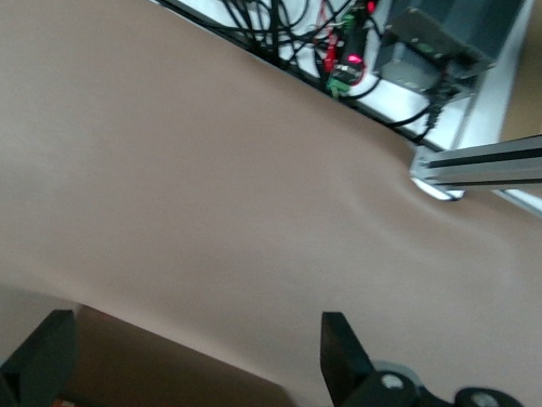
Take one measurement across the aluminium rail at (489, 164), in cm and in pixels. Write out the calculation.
Physical size ≈ 4.6 cm
Edges: (487, 144), (492, 188)
Size in the image = √((492 - 487)² + (188 - 144)²) = 44 px
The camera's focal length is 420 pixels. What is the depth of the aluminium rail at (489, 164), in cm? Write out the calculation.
Distance = focal length × physical size / size in the image = 420 × 4.6 / 44 = 43.9 cm
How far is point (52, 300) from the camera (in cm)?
46.3
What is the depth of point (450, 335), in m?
0.549
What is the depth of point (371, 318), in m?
0.530
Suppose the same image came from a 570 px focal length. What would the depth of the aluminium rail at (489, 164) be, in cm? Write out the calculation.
Distance = focal length × physical size / size in the image = 570 × 4.6 / 44 = 59.6 cm
